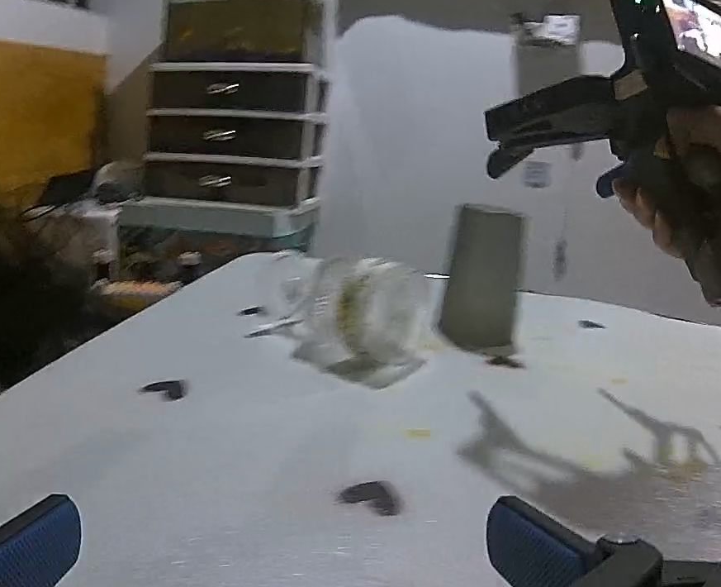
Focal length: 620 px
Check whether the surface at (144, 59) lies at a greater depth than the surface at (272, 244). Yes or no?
Yes.
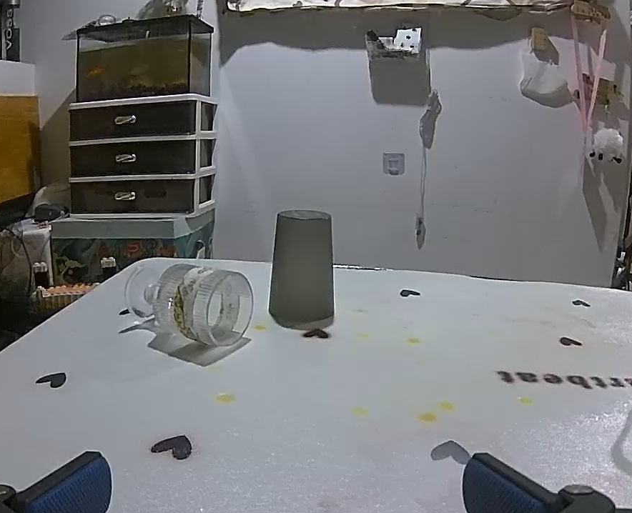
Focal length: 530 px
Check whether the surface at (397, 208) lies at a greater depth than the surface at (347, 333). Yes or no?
Yes.
